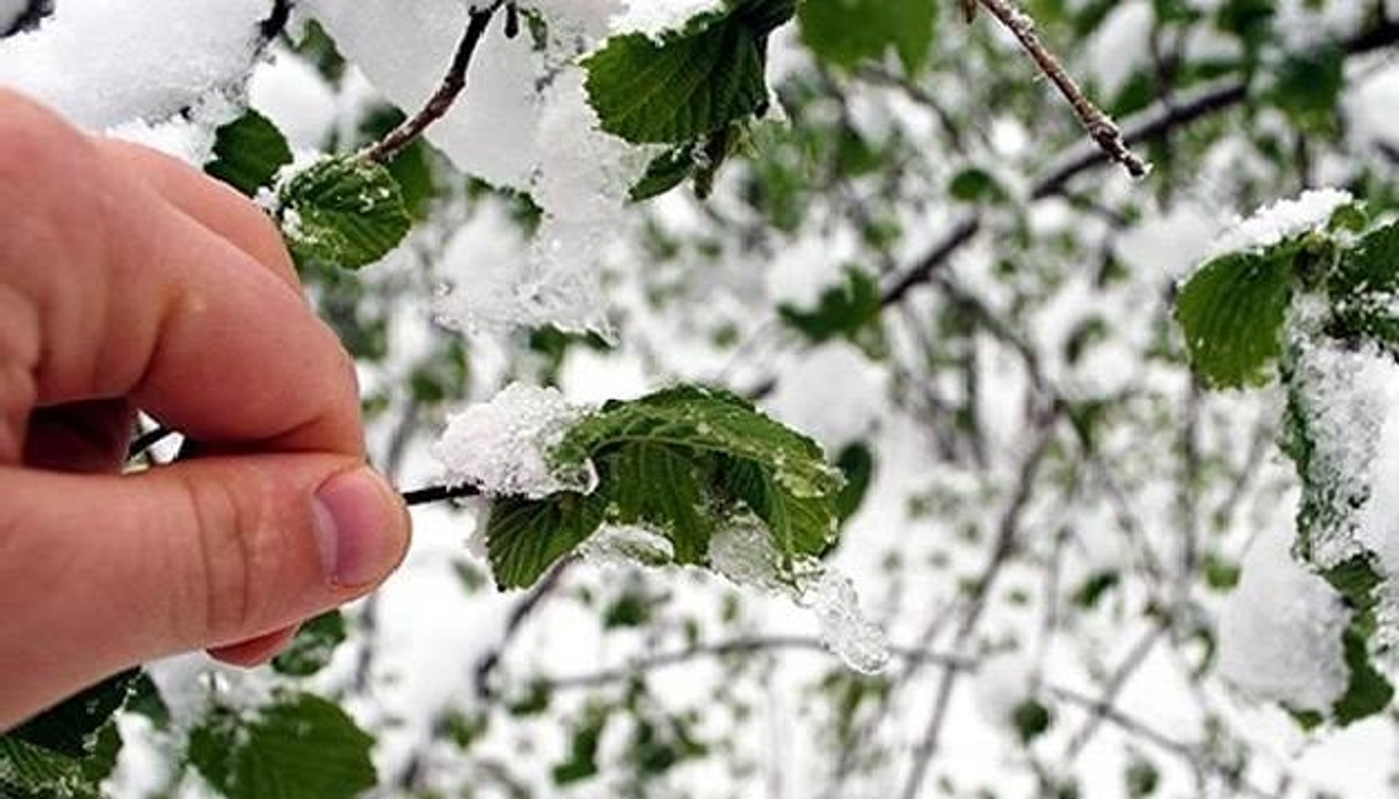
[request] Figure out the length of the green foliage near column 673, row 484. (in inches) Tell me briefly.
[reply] close to 2.1 inches
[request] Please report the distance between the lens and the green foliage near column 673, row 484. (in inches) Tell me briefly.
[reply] Close to 16.7 inches.
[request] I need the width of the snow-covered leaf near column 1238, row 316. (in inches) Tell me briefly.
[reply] About 1.0 inches, judging by the image.
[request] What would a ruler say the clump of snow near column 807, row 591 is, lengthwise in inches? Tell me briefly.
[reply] 1.3 inches, roughly.
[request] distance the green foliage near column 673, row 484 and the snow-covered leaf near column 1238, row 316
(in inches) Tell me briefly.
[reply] My estimate is 4.7 inches.
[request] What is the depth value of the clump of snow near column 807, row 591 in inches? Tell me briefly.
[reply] Looks like 16.7 inches.
